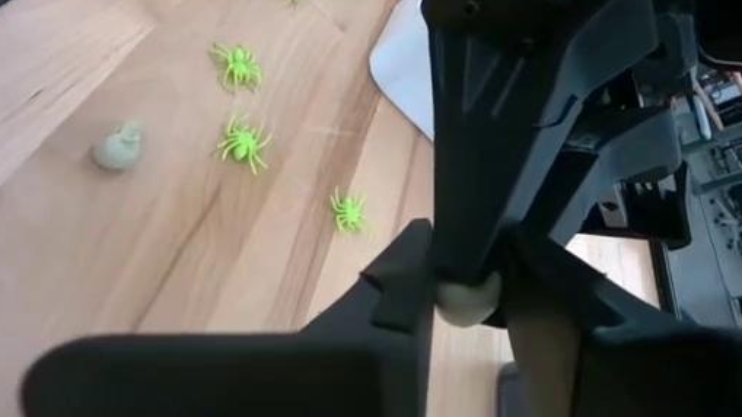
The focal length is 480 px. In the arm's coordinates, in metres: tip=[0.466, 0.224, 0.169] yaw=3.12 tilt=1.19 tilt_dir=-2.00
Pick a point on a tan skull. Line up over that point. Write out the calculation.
Tan skull: pixel (120, 149)
Where the gripper would land: (465, 237)
Error right in the image ≈ -0.058 m
Error up in the image ≈ 0.072 m
Image right, in the arm's axes = (cos(yaw), sin(yaw)) = (cos(3.12), sin(3.12)) = (-1.000, 0.022)
Image up, in the arm's axes = (-sin(yaw), cos(yaw)) = (-0.022, -1.000)
Move = error right · image right + error up · image up = -0.058 · (-1.000, 0.022) + 0.072 · (-0.022, -1.000) = (0.056, -0.073) m
Target = tip + move = (0.466, 0.224) + (0.056, -0.073) = (0.522, 0.151) m
Length of the move = √(0.056² + (-0.073)²) = 0.092 m
Already lined up (within 0.02 m)? 0.092 ≥ 0.02, so no
